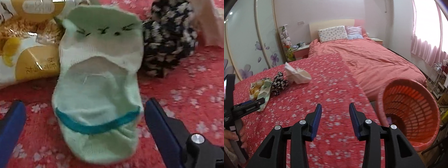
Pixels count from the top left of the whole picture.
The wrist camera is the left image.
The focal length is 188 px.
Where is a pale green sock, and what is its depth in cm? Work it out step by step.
Pixel: (98, 88)
Endpoints: (59, 76), (138, 87)
Size in the image = √((138 - 59)² + (87 - 76)²) = 80 px
True size ≈ 6.0 cm
Distance from the camera = focal length · true size / size in the image = 188 · 6.0 / 80 = 14.1 cm
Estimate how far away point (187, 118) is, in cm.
13.5
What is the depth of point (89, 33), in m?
0.164
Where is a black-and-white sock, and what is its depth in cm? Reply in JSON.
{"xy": [166, 39], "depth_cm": 13.7}
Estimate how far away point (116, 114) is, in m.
0.125
